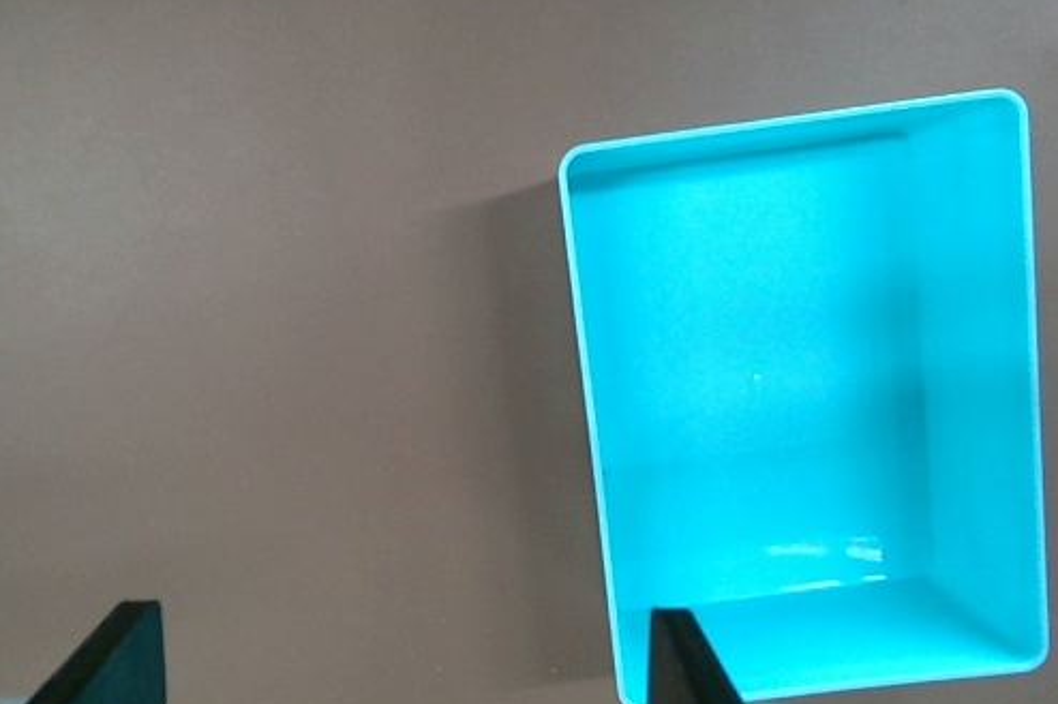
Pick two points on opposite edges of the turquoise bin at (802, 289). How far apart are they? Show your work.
Physical span ≈ 25.2 cm
Edge pixels: (590, 428), (1034, 377)
Apparent span = √((1034 - 590)² + (428 - 377)²) = 447 px
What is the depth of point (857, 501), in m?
0.554
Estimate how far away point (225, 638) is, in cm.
58.0
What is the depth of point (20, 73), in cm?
53.4
